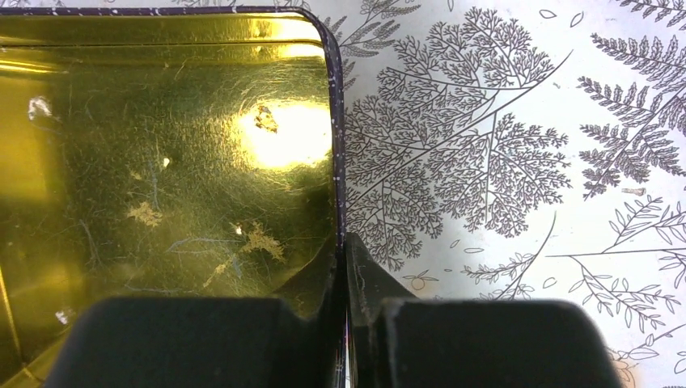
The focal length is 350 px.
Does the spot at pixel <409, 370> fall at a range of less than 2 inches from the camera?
Yep.
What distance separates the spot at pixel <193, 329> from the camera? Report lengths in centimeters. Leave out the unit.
3.2
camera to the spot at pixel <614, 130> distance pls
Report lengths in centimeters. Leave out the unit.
15.4
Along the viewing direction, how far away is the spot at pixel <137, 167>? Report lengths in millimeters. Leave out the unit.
168
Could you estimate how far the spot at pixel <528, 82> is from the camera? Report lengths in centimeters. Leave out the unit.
15.7
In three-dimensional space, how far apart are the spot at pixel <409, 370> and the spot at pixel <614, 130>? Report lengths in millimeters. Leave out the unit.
175
